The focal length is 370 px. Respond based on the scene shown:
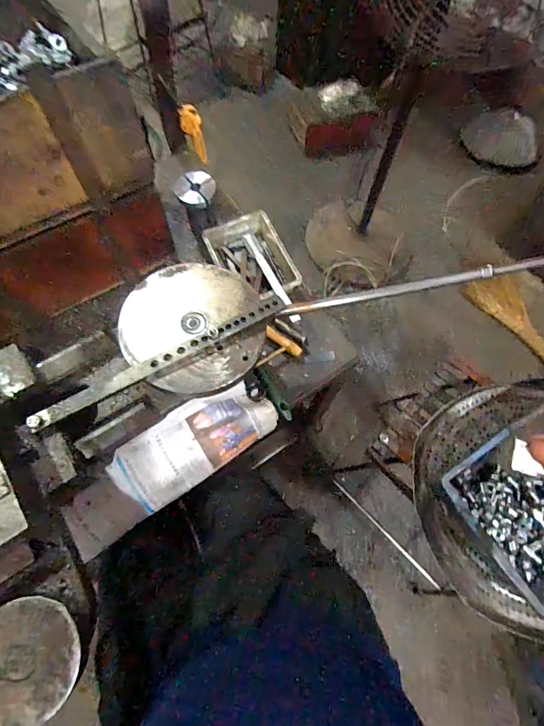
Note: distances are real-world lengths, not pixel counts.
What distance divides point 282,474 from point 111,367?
31.1 centimetres

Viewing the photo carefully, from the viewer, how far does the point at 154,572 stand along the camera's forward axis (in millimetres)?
528

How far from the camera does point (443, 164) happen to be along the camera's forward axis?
1.55 metres

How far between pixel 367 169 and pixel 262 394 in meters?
1.37

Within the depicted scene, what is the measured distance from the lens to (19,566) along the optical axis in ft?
1.23

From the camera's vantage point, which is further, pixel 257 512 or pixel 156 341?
pixel 257 512

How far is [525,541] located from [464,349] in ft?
3.99

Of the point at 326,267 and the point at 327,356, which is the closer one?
the point at 327,356

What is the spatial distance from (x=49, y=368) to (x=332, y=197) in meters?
1.50

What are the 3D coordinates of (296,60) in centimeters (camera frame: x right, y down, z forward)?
(10.8, -134.3, 165.0)

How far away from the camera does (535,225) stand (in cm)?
147.9

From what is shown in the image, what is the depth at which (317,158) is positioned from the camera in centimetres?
171.4

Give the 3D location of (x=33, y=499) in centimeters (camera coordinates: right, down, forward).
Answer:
(-25.5, 14.6, 39.7)

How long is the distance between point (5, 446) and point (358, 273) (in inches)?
52.31

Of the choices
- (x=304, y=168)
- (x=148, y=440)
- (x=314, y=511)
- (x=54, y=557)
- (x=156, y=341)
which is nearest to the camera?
(x=54, y=557)

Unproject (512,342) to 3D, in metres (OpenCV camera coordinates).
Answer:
(0.964, -0.082, 1.483)

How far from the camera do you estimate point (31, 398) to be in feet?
1.49

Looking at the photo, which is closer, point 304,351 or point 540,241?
point 304,351

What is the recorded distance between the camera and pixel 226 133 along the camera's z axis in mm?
1739

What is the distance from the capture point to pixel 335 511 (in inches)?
23.31

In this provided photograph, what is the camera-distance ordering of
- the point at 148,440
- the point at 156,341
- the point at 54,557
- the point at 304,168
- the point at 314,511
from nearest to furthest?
1. the point at 54,557
2. the point at 156,341
3. the point at 148,440
4. the point at 314,511
5. the point at 304,168

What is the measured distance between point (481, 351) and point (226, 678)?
1.54 meters

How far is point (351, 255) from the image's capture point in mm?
1640
